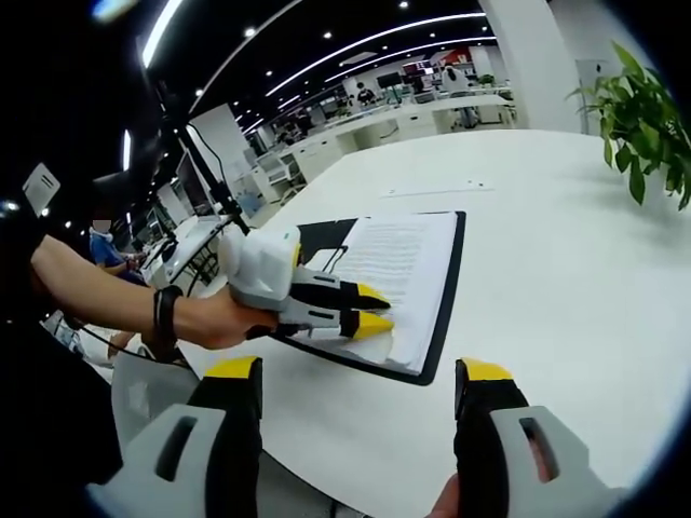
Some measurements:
[request] Is it the case that point (308, 208) is closer to the camera than point (503, 122)?
[reply] Yes
[request] What's the camera depth reading for point (412, 392)?
[reply] 0.7 ft
[request] If I drew a straight line from point (503, 122) to point (412, 392), how long would it be?
[reply] 17.0 ft
[request] How far into the scene is point (296, 104), counting from the camera?
[reply] 14.8 ft
[request] Would point (473, 205) be farther from the viewpoint than point (236, 157)?
[reply] No
[request] Depth to point (249, 201), please.
[reply] 12.1 ft
[request] How far is point (473, 205) to point (296, 104)?
[reply] 19.3 ft
